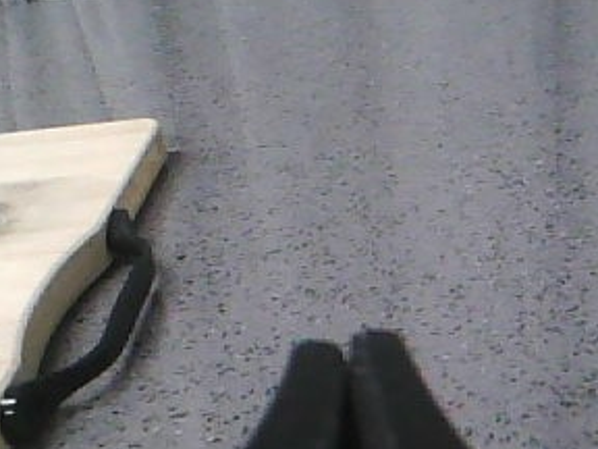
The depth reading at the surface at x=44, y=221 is thirty-six centimetres.
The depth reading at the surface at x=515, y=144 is forty centimetres.
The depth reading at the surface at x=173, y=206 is forty centimetres.
